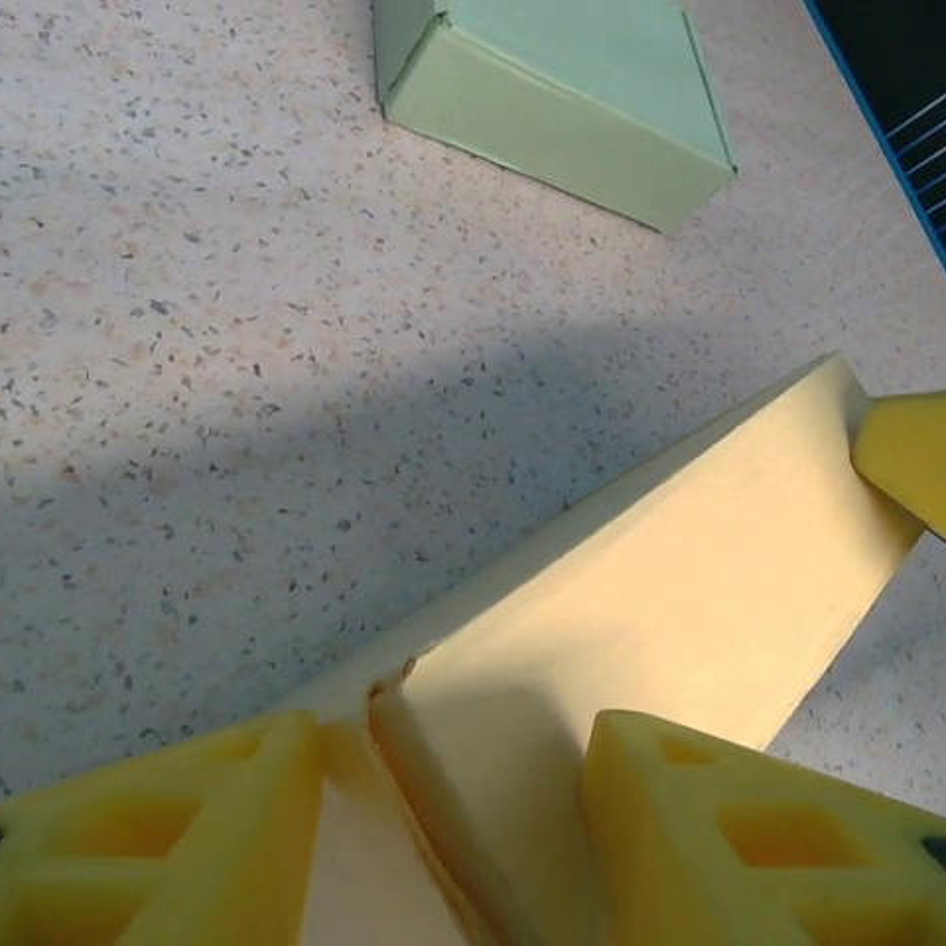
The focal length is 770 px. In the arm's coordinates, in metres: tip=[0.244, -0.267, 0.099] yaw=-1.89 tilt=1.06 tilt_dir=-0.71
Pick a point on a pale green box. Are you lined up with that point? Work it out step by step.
Pale green box: pixel (584, 97)
Where the gripper would land if lowered straight down: (455, 753)
Gap right in the image ≈ 0.088 m
Gap up in the image ≈ 0.237 m
Image right, in the arm's axes = (cos(yaw), sin(yaw)) = (cos(-1.89), sin(-1.89)) = (-0.314, -0.949)
Image up, in the arm's axes = (-sin(yaw), cos(yaw)) = (0.949, -0.314)
Move = gap right × image right + gap up × image up = 0.088 × (-0.314, -0.949) + 0.237 × (0.949, -0.314) = (0.197, -0.158) m
New position = tip + move = (0.244, -0.267) + (0.197, -0.158) = (0.441, -0.425) m
Length of the move = √(0.197² + (-0.158)²) = 0.253 m
Lined up (within 0.02 m)? 0.253 ≥ 0.02, so no
